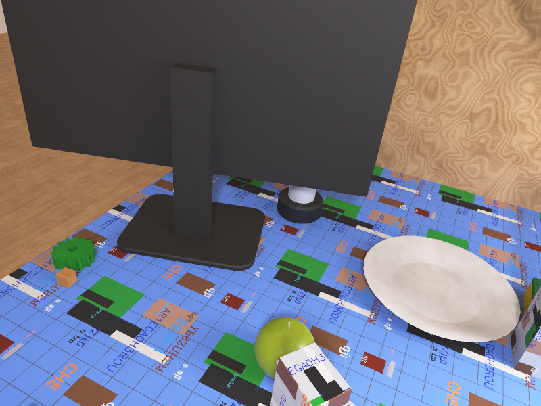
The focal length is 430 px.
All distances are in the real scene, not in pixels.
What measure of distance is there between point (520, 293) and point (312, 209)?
356 mm

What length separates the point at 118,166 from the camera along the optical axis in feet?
7.864

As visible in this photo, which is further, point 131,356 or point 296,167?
point 296,167

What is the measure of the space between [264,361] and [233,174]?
0.290 meters

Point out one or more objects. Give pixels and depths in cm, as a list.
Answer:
- block (66, 277): 58.5 cm
- monitor (227, 101): 60.1 cm
- plate (441, 289): 66.2 cm
- gear (74, 254): 62.1 cm

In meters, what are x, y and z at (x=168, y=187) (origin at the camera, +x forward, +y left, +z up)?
(0.841, 0.199, 0.030)

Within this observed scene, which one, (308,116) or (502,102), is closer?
(308,116)

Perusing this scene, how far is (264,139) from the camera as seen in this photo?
0.623 m

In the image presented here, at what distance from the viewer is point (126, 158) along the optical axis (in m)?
0.670

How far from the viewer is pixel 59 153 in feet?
8.073

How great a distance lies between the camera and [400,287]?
65.5 centimetres

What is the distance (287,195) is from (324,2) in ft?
1.174

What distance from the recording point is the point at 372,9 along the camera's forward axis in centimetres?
51.7

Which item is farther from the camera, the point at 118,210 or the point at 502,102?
the point at 502,102

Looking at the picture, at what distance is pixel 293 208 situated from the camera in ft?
2.505

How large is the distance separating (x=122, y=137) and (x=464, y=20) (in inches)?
25.82

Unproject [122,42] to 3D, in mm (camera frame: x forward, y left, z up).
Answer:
(577, 198, 215)

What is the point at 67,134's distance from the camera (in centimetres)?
66.2
